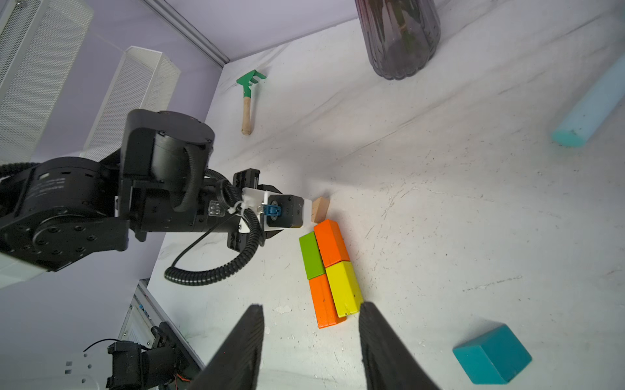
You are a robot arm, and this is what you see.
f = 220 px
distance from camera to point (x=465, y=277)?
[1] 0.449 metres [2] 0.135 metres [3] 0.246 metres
3
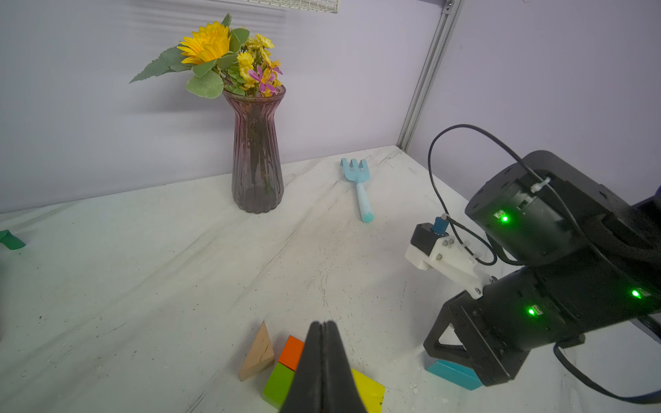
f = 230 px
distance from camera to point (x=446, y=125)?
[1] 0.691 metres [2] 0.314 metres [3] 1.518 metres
1
